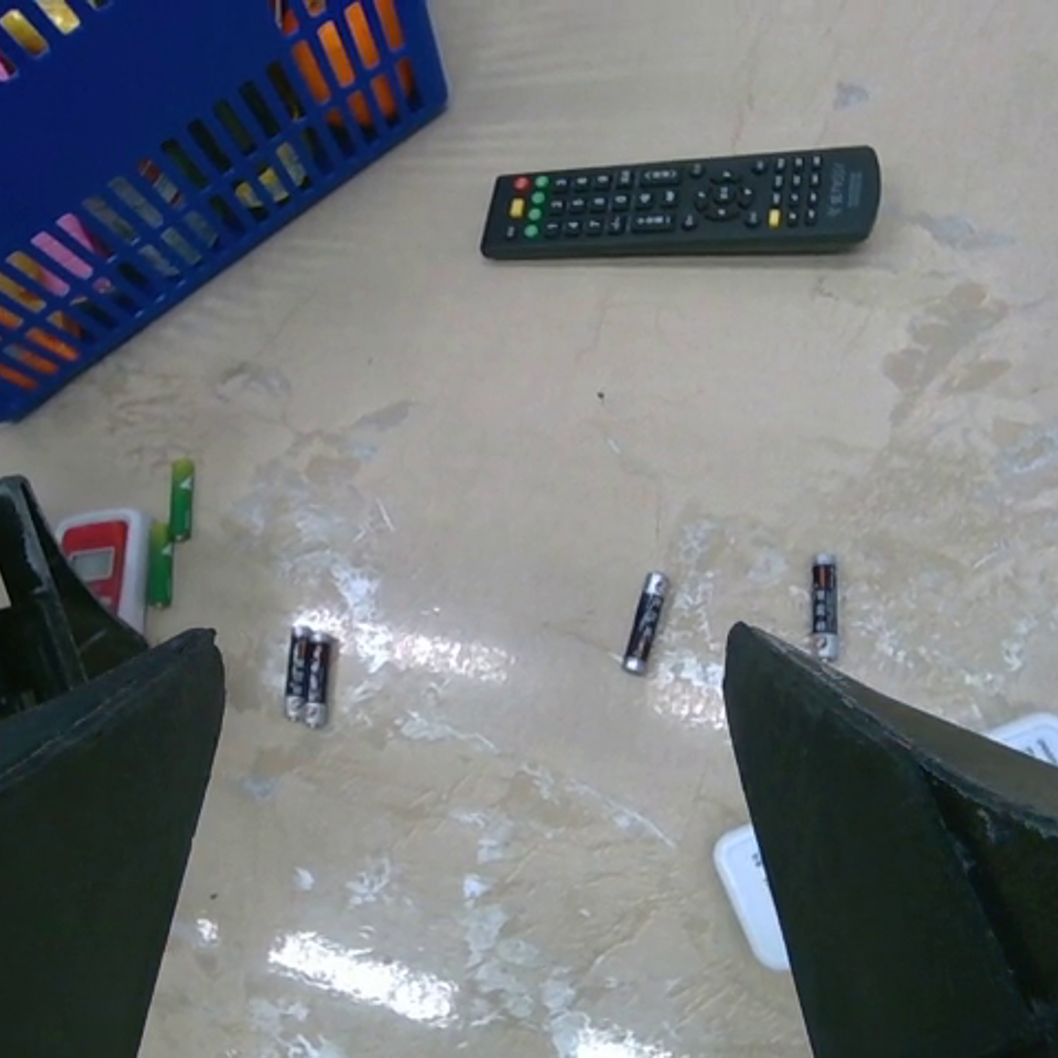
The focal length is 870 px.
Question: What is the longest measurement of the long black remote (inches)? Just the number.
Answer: 7.2

